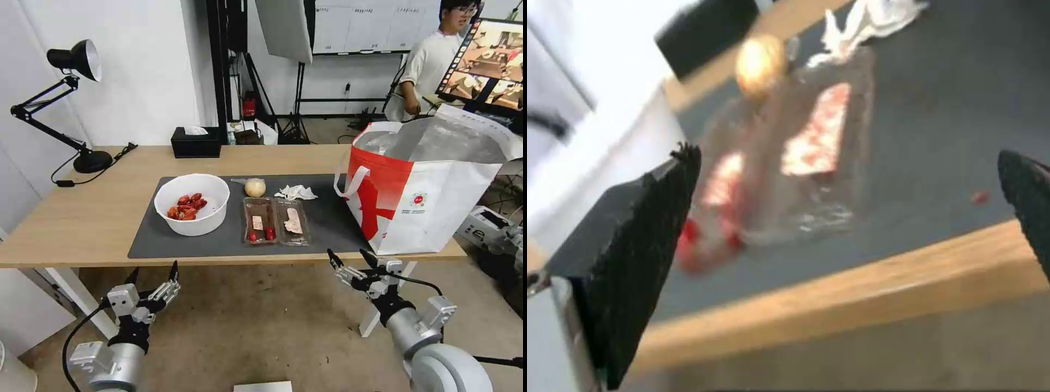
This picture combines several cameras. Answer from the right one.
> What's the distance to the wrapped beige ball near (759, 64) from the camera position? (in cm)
47.6 centimeters
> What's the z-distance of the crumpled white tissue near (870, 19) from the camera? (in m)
0.423 meters
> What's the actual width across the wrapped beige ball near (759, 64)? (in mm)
73 millimeters
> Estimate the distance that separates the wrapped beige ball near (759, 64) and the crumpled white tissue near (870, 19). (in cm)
15.3 centimeters
